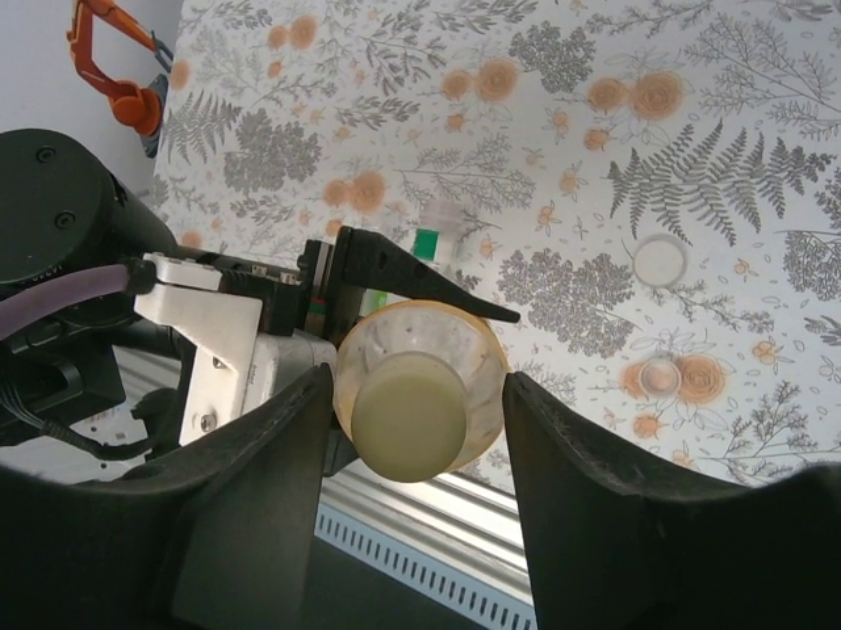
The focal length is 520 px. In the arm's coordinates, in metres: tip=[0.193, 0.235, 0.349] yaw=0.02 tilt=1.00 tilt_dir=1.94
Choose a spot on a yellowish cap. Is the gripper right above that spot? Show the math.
Yellowish cap: at (410, 428)
Spot straight below the gripper: (417, 379)
Error right in the picture ~ 0.009 m
Error up in the picture ~ -0.011 m
Picture right, in the arm's axes = (cos(yaw), sin(yaw)) = (cos(0.02), sin(0.02)) = (1.000, 0.020)
Picture up, in the arm's axes = (-sin(yaw), cos(yaw)) = (-0.020, 1.000)
Move = error right * picture right + error up * picture up = 0.009 * (1.000, 0.020) + (-0.011) * (-0.020, 1.000) = (0.009, -0.011) m
Target = tip + move = (0.193, 0.235) + (0.009, -0.011) = (0.202, 0.224) m
Length of the move = sqrt(0.009**2 + (-0.011)**2) = 0.014 m
Lined up (within 0.02 m)? 0.014 < 0.02, so yes
